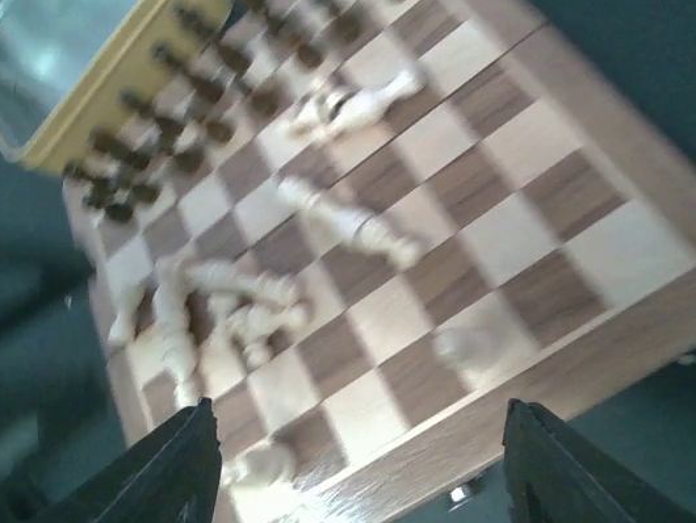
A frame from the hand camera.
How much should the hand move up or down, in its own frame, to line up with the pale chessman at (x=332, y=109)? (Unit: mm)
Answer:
Up 24 mm.
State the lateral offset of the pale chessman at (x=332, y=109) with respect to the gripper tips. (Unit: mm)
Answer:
Left 13 mm.
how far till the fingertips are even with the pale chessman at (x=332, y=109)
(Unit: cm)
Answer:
18.6 cm.
